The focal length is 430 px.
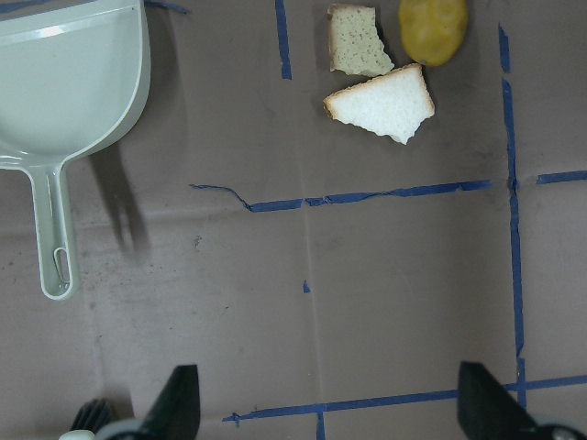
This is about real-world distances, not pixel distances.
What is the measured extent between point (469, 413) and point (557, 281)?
425 millimetres

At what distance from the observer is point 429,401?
0.50 m

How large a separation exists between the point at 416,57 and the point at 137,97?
0.919ft

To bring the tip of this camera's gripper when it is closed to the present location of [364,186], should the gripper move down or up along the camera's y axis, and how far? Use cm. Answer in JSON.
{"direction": "up", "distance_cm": 9.5}

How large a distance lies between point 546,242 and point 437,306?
0.14m

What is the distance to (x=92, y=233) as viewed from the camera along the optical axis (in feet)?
1.55

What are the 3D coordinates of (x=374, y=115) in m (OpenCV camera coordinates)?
(0.084, -0.110, 0.450)

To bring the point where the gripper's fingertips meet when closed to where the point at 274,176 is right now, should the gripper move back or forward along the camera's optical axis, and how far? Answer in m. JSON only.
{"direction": "forward", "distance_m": 0.309}

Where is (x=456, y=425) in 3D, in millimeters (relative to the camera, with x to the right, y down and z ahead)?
(189, 242, 500)

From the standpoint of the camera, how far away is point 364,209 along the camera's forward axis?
474 mm

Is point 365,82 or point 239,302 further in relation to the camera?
point 239,302

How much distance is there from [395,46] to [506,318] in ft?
1.08

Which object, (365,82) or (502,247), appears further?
(502,247)

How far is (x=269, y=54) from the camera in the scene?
45.7 cm

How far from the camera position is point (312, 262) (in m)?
0.48

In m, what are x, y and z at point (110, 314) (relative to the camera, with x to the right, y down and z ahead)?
(-0.209, 0.107, 0.482)

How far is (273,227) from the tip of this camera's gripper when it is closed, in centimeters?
32.1

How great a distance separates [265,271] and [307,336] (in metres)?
0.09

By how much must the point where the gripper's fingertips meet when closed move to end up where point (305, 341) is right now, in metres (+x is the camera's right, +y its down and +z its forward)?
(0.000, 0.081, 0.328)

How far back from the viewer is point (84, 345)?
19.10 inches

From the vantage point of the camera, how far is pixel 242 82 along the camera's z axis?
45.9 cm

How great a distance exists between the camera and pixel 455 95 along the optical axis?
46.4cm

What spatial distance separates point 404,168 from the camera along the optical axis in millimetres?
471

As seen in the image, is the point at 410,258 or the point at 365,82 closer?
the point at 365,82

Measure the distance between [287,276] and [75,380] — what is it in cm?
27.3
